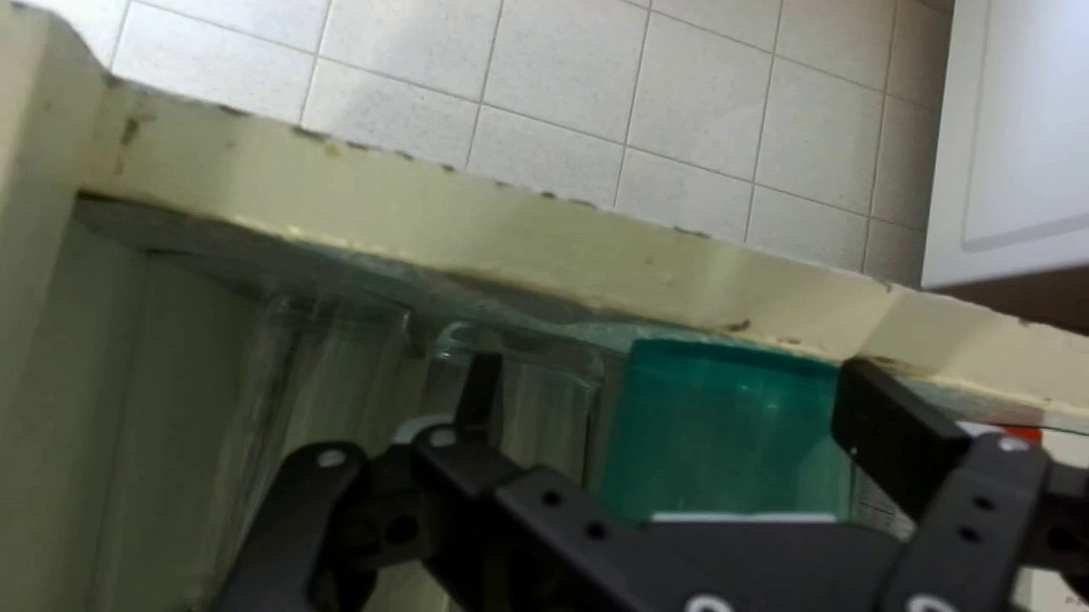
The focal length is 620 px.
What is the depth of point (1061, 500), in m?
0.110
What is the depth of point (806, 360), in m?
0.153
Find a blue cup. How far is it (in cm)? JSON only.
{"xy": [732, 425], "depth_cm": 15.7}
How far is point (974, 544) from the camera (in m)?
0.082
